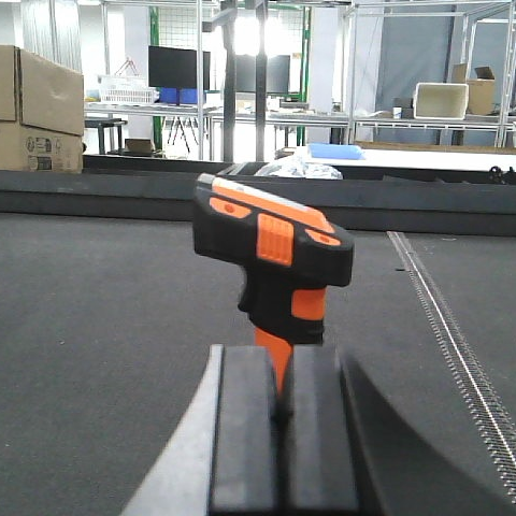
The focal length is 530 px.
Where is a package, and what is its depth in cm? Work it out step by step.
Location: (8, 104)
Opposite edges: (7, 169), (10, 46)
Size in pixels = sqrt((10 - 7)**2 + (169 - 46)**2) = 123 px
Real size ~ 21.6 cm
Depth = focal length * real size / size in pixels = 530 * 21.6 / 123 = 93.1 cm
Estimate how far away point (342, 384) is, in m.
0.10
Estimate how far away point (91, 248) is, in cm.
79.4
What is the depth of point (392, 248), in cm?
84.0
